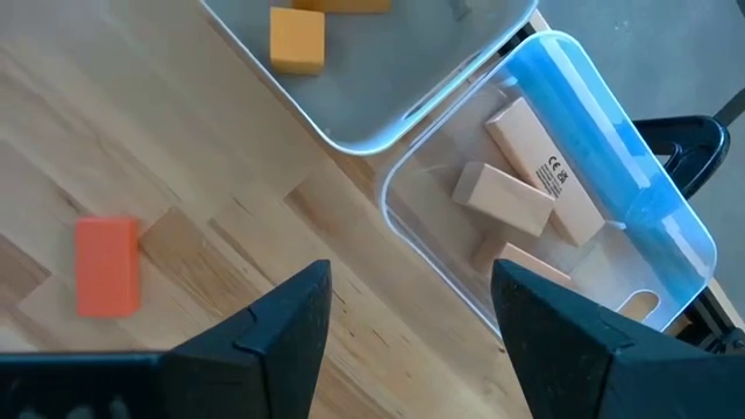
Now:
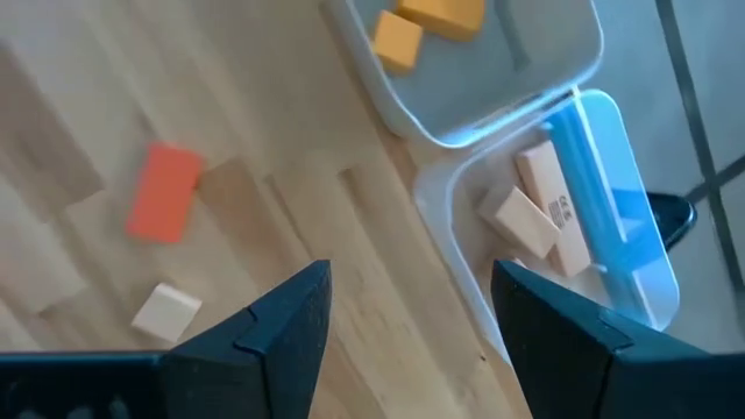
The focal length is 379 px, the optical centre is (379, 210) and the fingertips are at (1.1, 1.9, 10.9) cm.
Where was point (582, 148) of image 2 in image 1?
[562, 93]
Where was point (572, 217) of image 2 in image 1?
[568, 176]
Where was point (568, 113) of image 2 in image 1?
[534, 58]
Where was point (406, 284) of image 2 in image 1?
[394, 294]
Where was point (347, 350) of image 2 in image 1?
[347, 374]
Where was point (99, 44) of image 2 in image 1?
out of view
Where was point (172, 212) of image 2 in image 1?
[118, 284]
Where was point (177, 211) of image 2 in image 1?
[122, 281]
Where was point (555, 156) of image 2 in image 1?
[531, 112]
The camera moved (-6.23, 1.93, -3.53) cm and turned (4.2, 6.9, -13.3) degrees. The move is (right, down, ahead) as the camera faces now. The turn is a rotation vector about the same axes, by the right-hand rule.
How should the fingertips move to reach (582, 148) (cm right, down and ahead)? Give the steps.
Match in image 1: (562, 93)
Lens distortion: small
With the camera's turn undone = (562, 93) rotated by (-4.2, -6.9, 13.3) degrees = (524, 165)
Disparity in x = 524 - 582 = -58 px
Pixels from centre = 524 - 379 = 145 px
Depth = (focal length × move right - pixels from centre × move ahead) / disparity = (379 × (-6.23) - 145 × (-3.53)) / (-58) = (-2361.17 - (-511.85)) / (-58) = -1849.32 / (-58) = 31.9 cm
Right of the camera ≈ 17.3 cm
Down from the camera ≈ -5.3 cm
Offset = (right, down, depth) - fingertips = (17.3, -5.3, 31.9) - (1.1, 1.9, 10.9) = (16.2, -7.2, 21.0) cm
Is that point where the fingertips would close? no
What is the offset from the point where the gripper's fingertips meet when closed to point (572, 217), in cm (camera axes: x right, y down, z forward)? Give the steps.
Match in image 1: (568, 176)
Lens distortion: small
With the camera's turn undone = (568, 176) rotated by (-4.2, -6.9, 13.3) degrees = (514, 242)
Disparity in x = 514 - 572 = -58 px
Pixels from centre = 514 - 379 = 135 px
Depth = (focal length × move right - pixels from centre × move ahead) / disparity = (379 × (-6.23) - 135 × (-3.53)) / (-58) = (-2361.17 - (-476.55)) / (-58) = -1884.62 / (-58) = 32.5 cm
Right of the camera = (x - centre x) × depth / focal length = (572 - 379) × 32.5 / 379 = 16.6 cm
Down from the camera = (y - centre y) × depth / focal length = (217 - 210) × 32.5 / 379 = 0.6 cm
Offset = (right, down, depth) - fingertips = (16.6, 0.6, 32.5) - (1.1, 1.9, 10.9) = (15.5, -1.3, 21.6) cm
Is that point where the fingertips would close? no
